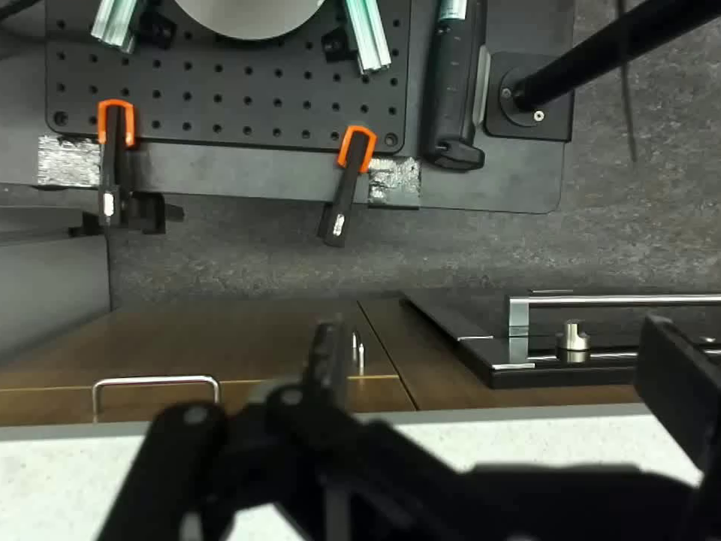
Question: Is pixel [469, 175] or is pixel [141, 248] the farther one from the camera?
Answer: pixel [141, 248]

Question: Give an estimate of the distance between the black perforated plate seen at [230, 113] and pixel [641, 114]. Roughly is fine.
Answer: 1044 millimetres

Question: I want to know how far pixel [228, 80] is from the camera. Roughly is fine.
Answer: 493 millimetres

